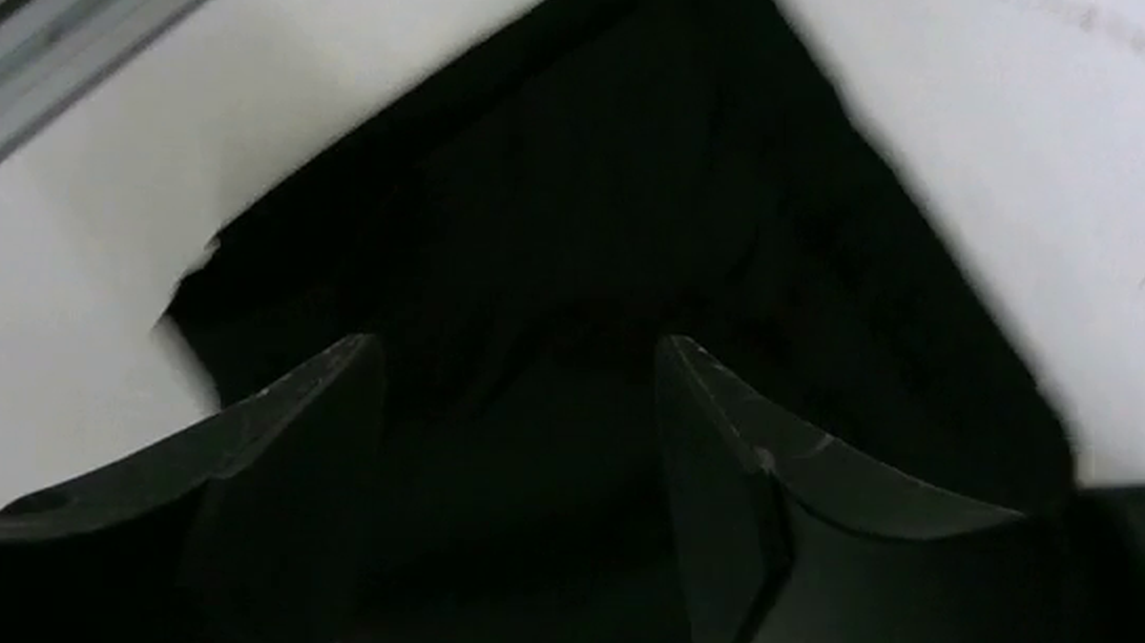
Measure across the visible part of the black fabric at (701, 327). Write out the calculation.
Physical size: about 22.5 cm
Edge pixels: (373, 554), (903, 189)
Apparent size = sqrt((903 - 373)^2 + (554 - 189)^2) = 644 px
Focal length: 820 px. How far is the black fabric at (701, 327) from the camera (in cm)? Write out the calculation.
Depth = focal length * physical size / apparent size = 820 * 22.5 / 644 = 28.6 cm
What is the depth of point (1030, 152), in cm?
30.5
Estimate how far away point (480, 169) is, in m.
0.283
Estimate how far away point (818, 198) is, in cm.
29.3
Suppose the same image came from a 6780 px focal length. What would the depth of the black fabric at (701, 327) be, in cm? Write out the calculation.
Depth = focal length * physical size / apparent size = 6780 * 22.5 / 644 = 236.9 cm
